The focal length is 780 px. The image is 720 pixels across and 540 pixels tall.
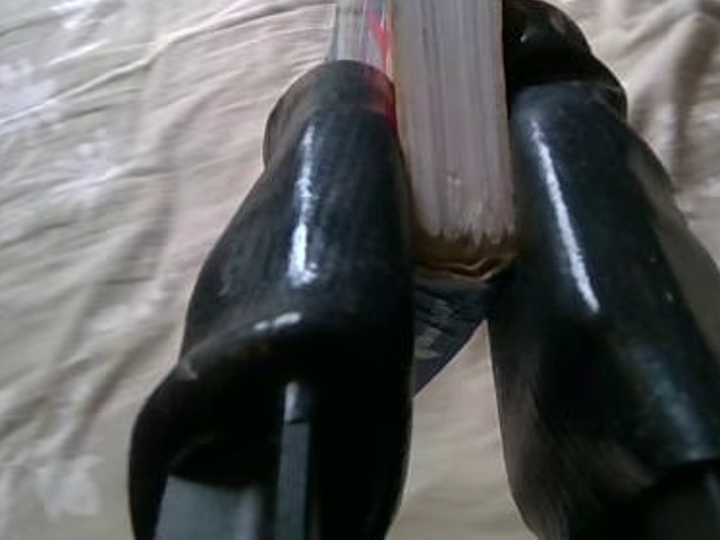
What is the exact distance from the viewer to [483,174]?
0.068 m

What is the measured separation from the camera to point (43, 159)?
55.1cm

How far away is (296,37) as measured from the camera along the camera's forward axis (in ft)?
1.857

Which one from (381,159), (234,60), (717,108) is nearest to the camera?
(381,159)

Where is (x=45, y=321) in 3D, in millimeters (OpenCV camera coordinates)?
(-189, 29, 484)

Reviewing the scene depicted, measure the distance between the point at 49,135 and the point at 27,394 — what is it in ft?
0.644

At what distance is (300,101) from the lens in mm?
75

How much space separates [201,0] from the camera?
60.4 centimetres

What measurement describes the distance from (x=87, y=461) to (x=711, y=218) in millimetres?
369

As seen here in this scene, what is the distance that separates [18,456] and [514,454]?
42.8cm

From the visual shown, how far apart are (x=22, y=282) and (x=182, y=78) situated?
18.1cm

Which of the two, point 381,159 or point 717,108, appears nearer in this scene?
point 381,159

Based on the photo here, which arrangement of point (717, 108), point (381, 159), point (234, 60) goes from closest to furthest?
point (381, 159) → point (717, 108) → point (234, 60)

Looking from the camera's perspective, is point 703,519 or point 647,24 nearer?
point 703,519

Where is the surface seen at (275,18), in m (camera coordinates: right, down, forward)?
(-0.066, -0.193, 0.580)

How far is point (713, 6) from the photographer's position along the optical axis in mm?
504

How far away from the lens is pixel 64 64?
1.956 feet

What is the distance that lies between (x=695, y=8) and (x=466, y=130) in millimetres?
515

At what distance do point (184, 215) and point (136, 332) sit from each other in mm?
82

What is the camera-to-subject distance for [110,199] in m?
0.521

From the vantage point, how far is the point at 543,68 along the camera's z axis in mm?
76

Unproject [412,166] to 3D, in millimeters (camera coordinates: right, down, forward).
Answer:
(5, -9, 69)
